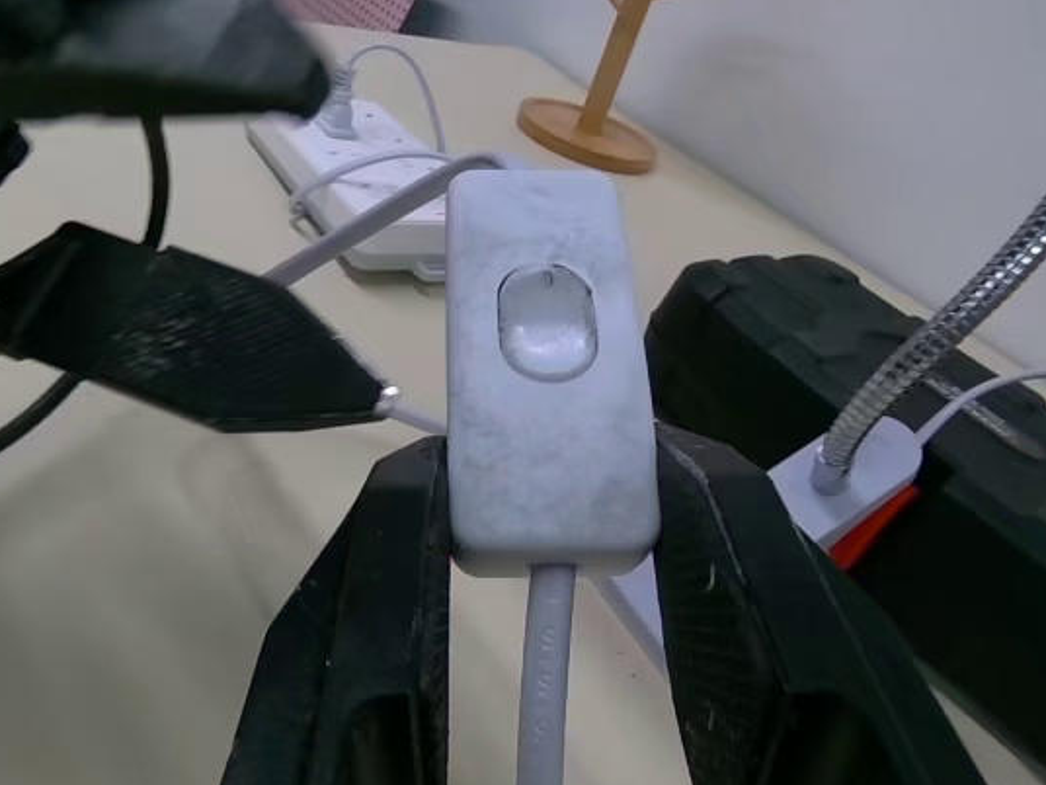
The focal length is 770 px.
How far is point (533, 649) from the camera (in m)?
0.084
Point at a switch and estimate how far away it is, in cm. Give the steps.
Position in the image: (547, 356)
Edge pixels: (498, 324), (596, 324)
Apparent span = 596 - 498 = 98 px
Real span ≈ 1.2 cm
Depth = focal length × real span / apparent span = 770 × 1.2 / 98 = 9.4 cm
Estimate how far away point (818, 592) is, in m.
0.065
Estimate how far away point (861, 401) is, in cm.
22.0
